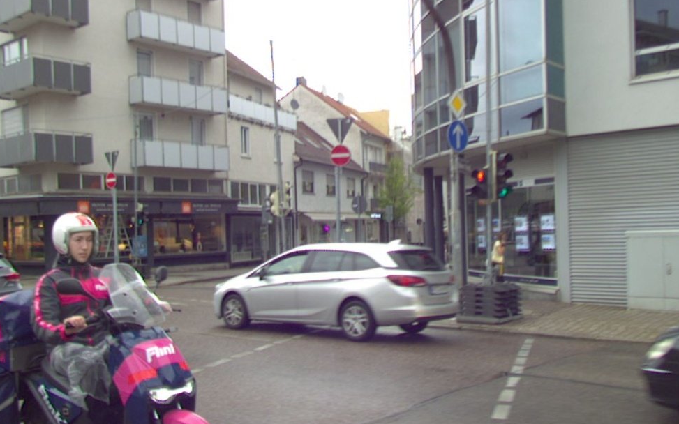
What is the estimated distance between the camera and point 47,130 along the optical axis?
91.4 feet

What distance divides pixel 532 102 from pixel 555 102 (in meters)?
0.98

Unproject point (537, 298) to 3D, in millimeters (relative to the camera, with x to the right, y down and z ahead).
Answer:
(4359, 1861, 15488)

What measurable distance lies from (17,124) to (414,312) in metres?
25.1

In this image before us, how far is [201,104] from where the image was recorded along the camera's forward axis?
32.9 meters

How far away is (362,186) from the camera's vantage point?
2157 inches

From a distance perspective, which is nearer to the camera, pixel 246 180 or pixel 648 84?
pixel 648 84

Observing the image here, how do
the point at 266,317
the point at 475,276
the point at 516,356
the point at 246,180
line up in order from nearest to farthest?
the point at 516,356, the point at 475,276, the point at 266,317, the point at 246,180

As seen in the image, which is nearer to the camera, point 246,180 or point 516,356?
point 516,356

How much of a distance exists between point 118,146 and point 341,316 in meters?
22.5

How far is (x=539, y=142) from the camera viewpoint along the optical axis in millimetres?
15275

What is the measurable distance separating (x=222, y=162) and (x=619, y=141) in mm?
22668

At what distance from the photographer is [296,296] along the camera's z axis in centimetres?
1115

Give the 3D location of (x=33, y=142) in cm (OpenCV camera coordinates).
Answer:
(-1174, -258, 2625)

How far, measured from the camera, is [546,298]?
1523cm

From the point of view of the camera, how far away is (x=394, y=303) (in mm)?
10070

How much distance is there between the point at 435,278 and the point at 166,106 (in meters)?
24.0

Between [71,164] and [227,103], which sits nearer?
[71,164]

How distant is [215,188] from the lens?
35543 mm

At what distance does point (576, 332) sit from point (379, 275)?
3.75m

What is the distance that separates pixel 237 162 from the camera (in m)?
36.4

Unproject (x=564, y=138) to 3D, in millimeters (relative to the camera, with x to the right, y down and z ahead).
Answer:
(4600, -1456, 14522)

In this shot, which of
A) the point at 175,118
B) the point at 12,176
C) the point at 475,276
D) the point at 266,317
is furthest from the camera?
the point at 175,118
